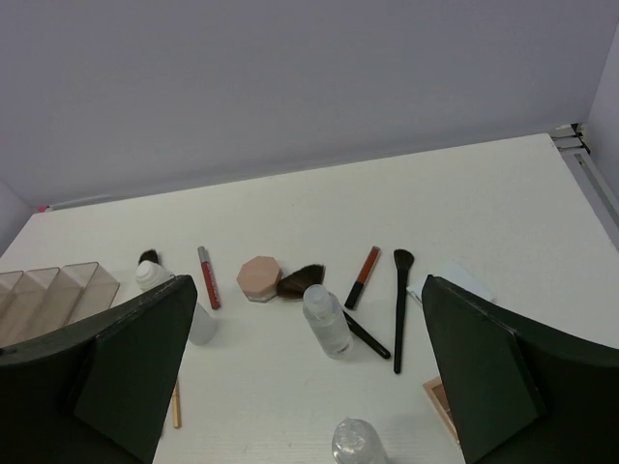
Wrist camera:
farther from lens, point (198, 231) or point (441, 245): Point (198, 231)
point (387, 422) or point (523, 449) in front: Point (523, 449)
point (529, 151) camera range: 606 mm
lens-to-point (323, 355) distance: 472 mm
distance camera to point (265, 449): 417 mm
